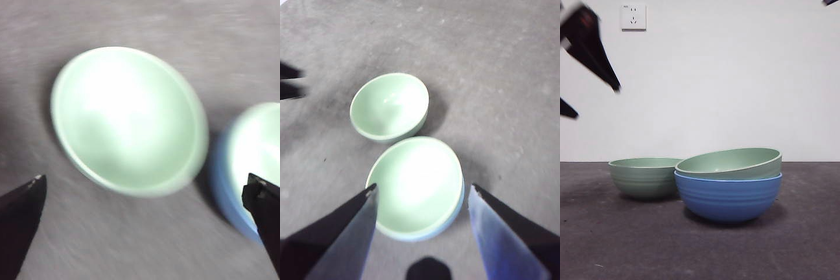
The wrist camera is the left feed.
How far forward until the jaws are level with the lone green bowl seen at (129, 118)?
178 mm.
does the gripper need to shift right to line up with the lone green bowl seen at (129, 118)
No.
